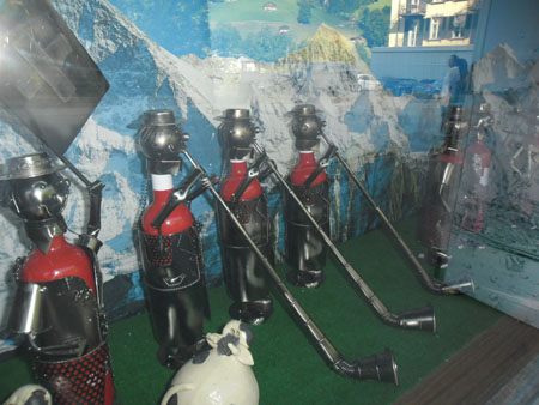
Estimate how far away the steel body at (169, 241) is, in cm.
63.6
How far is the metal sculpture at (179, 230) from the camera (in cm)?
63.6
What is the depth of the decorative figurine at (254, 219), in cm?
77.4
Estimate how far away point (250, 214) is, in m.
0.724
